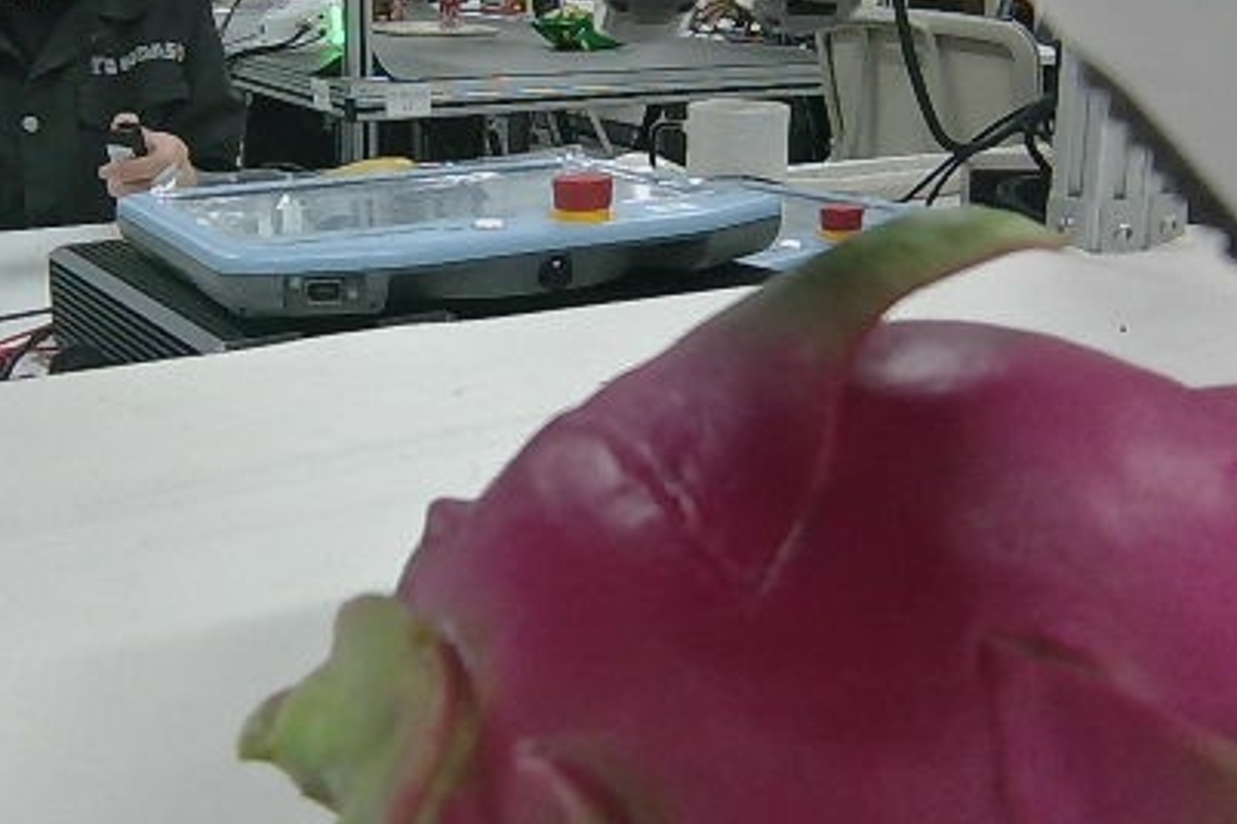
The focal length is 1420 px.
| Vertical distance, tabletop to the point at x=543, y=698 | 0.078 meters. |
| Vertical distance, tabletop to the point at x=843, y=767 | 0.079 meters. |
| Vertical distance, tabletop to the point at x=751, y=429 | 0.102 meters. |
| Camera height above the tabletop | 0.153 meters. |
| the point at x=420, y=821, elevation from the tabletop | 0.066 meters. |
